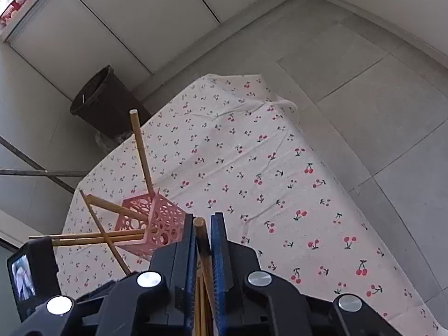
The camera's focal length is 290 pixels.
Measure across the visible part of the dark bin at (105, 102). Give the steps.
Real size ≈ 21.4 cm
Opposite edges: (89, 123), (129, 91)
Size in the image = sqrt((129 - 89)^2 + (123 - 91)^2) = 51 px
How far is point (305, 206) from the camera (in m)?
0.340
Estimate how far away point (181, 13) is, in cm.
117.9
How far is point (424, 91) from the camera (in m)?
0.565
